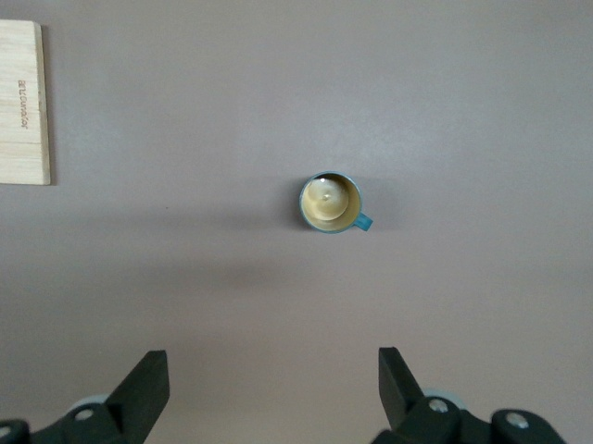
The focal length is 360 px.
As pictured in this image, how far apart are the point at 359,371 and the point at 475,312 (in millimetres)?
218

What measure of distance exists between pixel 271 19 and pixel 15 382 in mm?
738

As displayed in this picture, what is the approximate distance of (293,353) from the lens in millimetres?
603

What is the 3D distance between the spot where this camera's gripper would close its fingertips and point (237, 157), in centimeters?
43.9

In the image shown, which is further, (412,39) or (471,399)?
(471,399)

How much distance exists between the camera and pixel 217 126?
0.56 meters

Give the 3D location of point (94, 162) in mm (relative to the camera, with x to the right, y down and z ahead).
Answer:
(-325, -97, 565)

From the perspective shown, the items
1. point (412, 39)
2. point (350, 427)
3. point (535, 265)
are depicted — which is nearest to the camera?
point (412, 39)

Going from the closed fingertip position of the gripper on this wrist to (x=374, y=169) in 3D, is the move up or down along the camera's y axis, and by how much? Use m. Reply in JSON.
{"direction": "up", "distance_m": 0.144}

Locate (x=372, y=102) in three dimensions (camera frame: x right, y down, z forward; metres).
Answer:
(0.112, -0.187, 0.549)

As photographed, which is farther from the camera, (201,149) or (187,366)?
(187,366)

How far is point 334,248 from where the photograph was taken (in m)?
0.58

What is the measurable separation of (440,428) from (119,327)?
24.48 inches

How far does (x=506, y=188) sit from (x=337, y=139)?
0.915 ft

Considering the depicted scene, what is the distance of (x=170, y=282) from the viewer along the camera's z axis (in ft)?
1.93

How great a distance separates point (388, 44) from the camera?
0.54 metres

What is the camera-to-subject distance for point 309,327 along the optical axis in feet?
1.96

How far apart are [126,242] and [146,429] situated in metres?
0.51

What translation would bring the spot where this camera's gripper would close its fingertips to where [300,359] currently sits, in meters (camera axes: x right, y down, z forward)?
(0.014, 0.170, 0.441)

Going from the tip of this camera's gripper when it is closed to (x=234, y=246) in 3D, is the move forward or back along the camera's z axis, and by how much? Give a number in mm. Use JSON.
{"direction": "forward", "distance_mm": 417}

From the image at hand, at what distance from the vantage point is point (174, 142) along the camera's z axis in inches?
22.06

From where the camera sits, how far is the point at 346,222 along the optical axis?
53.7cm

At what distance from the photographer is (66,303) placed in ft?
1.96

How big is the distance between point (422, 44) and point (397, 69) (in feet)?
0.17

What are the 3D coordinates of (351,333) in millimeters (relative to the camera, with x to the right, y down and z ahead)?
(88, 184, 598)

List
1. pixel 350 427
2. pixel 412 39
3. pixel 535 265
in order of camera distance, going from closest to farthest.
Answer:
pixel 412 39 < pixel 535 265 < pixel 350 427
